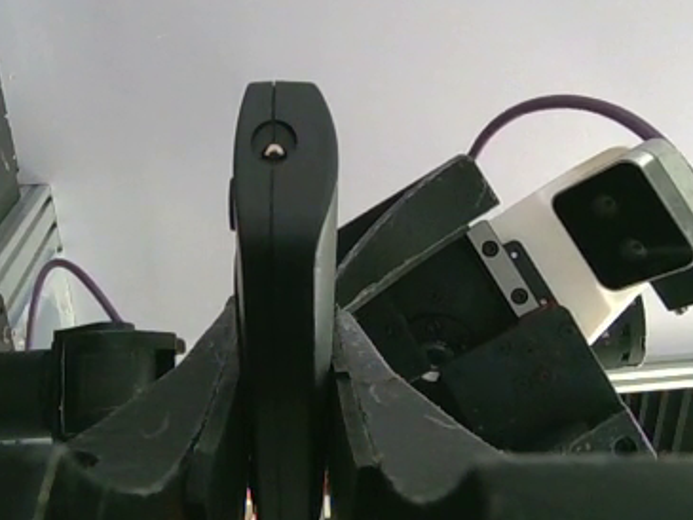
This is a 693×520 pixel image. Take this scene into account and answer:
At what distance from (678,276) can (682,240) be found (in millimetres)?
18

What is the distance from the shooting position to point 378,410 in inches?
3.65

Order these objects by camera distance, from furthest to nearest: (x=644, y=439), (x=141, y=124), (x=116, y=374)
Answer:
(x=141, y=124)
(x=116, y=374)
(x=644, y=439)

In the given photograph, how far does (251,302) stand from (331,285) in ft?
0.046

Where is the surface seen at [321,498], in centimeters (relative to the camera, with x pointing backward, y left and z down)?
(-12.7, 0.4, 4.0)

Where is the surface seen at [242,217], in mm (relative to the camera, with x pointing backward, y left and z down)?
(-90, 13, -5)

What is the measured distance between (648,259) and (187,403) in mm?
212

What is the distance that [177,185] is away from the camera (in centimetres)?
78.4

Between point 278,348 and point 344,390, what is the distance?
11mm

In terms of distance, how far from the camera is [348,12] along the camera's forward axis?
2.372ft

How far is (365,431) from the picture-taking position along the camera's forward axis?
3.42 inches

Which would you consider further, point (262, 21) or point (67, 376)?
point (262, 21)

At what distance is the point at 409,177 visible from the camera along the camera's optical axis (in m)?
0.814

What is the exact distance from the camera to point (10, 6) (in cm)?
67.5

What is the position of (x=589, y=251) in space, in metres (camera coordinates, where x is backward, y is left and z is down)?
(-0.279, -0.089, -0.003)

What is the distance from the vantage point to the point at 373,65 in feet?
2.464

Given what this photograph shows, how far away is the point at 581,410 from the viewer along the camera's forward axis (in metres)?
0.263

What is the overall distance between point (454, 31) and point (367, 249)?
56.0cm

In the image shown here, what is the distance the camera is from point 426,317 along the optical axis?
28.1 cm

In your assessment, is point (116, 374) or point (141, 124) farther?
point (141, 124)

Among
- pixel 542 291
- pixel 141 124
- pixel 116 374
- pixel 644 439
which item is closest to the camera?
pixel 644 439

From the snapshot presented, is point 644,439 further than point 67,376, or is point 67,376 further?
point 67,376

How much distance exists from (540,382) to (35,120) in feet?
2.072
